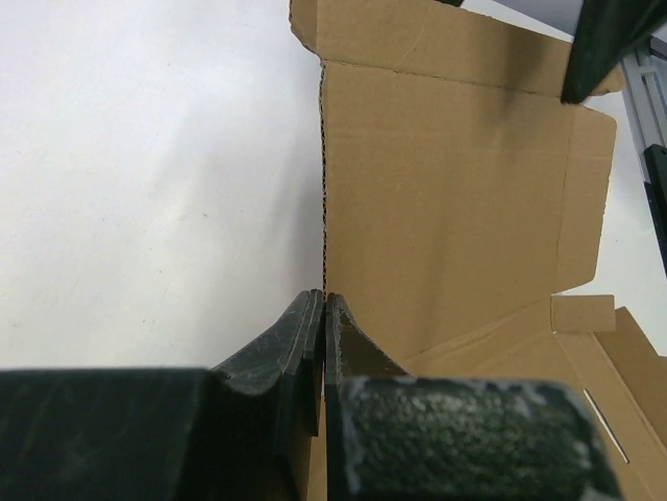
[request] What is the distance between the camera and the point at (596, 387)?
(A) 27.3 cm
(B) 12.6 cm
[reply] (A) 27.3 cm
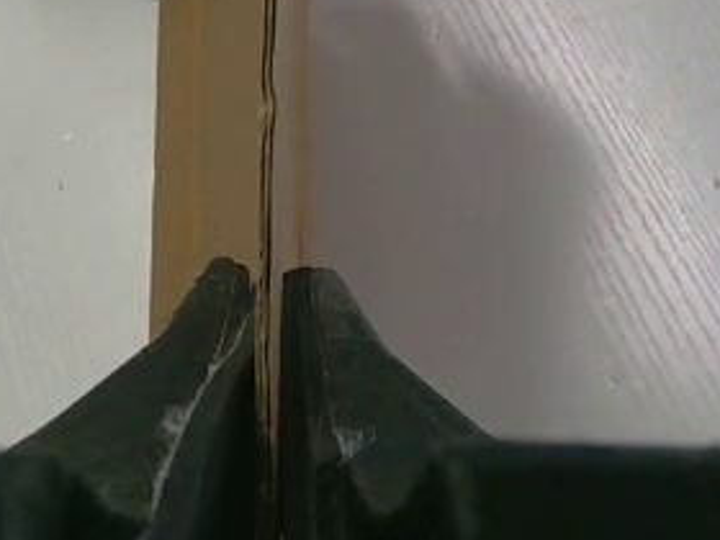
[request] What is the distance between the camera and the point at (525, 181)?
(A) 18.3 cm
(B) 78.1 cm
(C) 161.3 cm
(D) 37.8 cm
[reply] (D) 37.8 cm
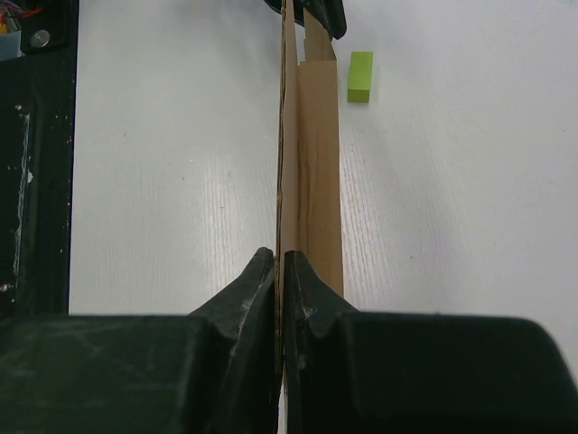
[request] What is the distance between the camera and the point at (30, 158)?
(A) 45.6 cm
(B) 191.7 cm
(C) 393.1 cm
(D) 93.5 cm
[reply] (A) 45.6 cm
